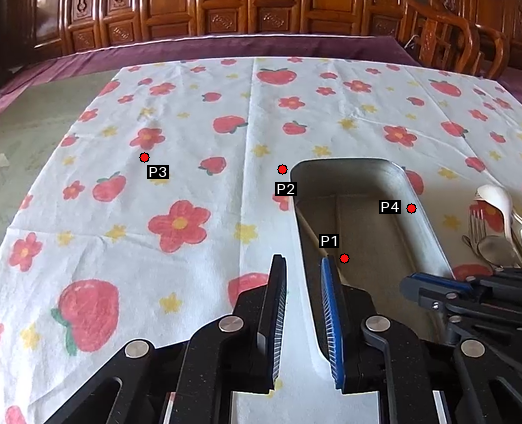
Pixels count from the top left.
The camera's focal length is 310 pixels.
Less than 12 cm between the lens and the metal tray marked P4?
No
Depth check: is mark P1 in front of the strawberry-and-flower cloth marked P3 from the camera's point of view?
Yes
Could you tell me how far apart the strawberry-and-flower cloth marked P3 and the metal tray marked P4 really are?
Looks like 34.2 cm.
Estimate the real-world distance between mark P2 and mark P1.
14.5 cm
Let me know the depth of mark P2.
I'd estimate 38.2 cm.
